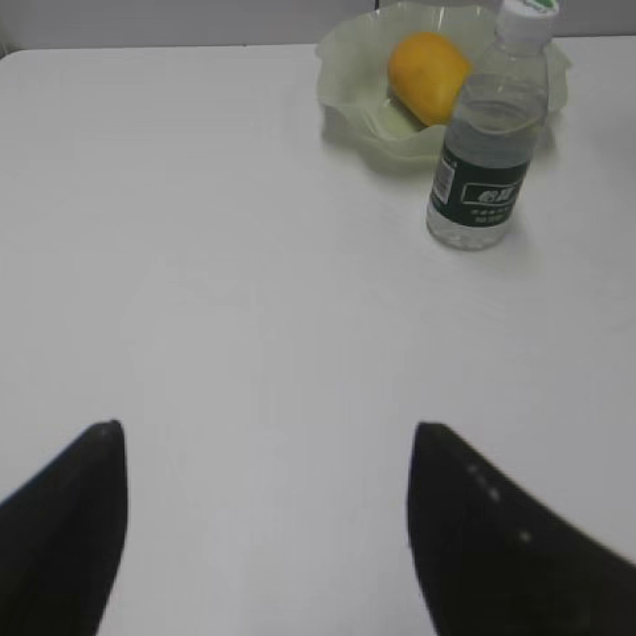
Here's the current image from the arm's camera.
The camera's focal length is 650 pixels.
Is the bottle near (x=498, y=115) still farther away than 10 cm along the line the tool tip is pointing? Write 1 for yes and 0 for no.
1
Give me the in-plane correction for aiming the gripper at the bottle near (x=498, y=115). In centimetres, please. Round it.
For the TCP to aim directly at the bottle near (x=498, y=115), the required in-plane correction is 15 cm to the right and 3 cm up.
